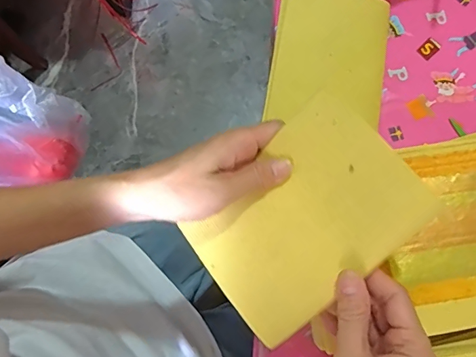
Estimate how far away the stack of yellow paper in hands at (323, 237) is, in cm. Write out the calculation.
Endpoints: (226, 297), (387, 144)
Actual span ≈ 16.3 cm
Span in pixels = √((387 − 226)² + (297 − 144)²) = 222 px
Focal length ≈ 420 px
Depth = focal length × actual span ÷ span in pixels = 420 × 16.3 ÷ 222 = 30.8 cm
